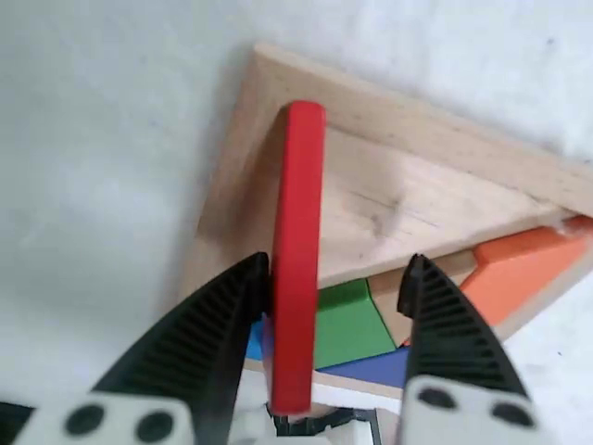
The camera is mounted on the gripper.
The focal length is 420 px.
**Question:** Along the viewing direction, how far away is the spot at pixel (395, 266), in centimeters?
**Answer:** 13.3 centimeters.

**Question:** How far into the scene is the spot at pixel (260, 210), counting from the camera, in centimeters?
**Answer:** 12.2 centimeters.

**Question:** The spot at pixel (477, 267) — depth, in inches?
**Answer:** 4.9 inches.

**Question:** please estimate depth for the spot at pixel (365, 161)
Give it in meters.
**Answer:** 0.111 meters.

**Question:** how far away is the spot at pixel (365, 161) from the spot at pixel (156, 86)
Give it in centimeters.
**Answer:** 5.7 centimeters.

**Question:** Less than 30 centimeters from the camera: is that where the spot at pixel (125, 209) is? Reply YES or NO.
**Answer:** YES.

